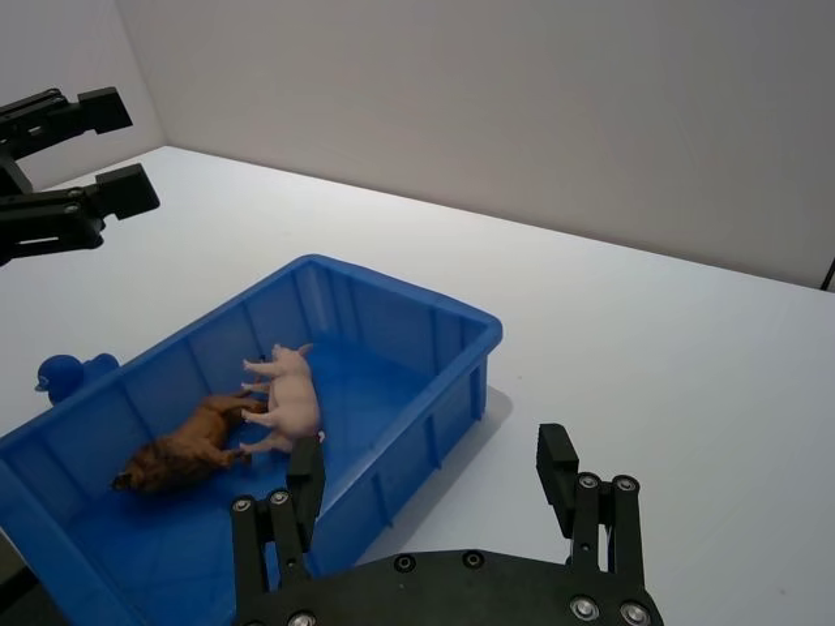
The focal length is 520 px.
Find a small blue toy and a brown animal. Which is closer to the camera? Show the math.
Small blue toy: pixel (59, 376), depth ≈ 36.1 cm
Brown animal: pixel (184, 451), depth ≈ 30.4 cm
Compare the depths: 30.4 < 36.1
Closer: brown animal
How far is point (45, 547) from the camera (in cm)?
21.7
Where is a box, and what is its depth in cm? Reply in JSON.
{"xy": [405, 294], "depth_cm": 35.4}
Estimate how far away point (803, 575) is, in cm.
25.1
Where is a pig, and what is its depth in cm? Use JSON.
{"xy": [294, 398], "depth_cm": 33.4}
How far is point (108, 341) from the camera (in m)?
0.454
